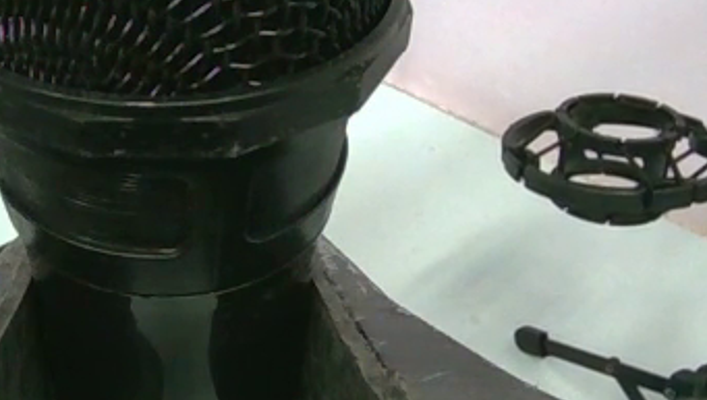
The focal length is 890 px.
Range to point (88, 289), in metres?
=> Maybe 0.099 m.
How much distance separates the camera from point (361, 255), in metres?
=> It's roughly 0.627 m from the lens.
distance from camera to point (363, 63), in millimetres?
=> Roughly 86 mm from the viewpoint.
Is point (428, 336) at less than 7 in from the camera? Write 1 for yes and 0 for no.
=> 1
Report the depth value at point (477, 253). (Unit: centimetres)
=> Estimated at 64.4 cm.
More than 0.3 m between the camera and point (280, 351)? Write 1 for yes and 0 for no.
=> 0
